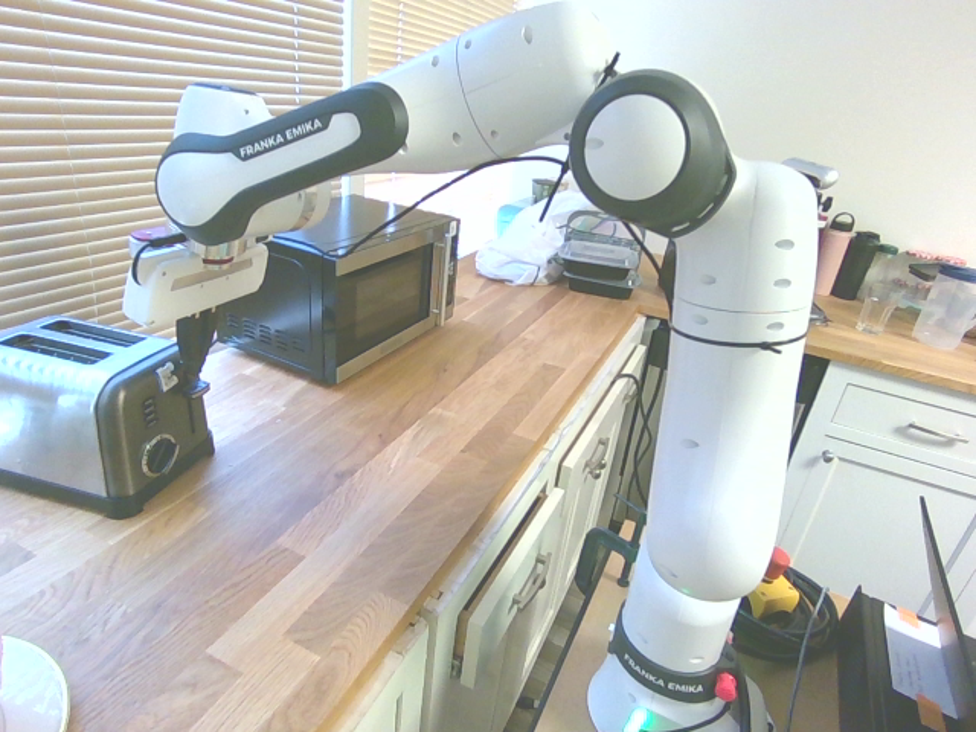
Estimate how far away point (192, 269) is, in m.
0.67
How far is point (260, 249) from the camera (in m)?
0.76
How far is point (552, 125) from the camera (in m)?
0.48
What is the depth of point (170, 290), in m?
0.65
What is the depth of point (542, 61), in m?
0.45
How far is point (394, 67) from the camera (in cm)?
49.0
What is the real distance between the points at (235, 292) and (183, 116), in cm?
22.1
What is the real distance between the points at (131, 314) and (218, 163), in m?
0.23
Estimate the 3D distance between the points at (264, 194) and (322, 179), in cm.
5.4
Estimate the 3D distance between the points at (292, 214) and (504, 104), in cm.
25.4
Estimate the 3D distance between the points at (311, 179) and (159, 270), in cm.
23.6
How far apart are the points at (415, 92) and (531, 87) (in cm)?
9.5
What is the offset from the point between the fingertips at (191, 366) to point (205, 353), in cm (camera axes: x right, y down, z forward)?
2.0, -1.8, -0.4
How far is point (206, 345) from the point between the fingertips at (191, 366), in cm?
3.7
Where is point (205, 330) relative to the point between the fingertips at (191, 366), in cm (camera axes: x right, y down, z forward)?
2.8, -4.6, -2.2
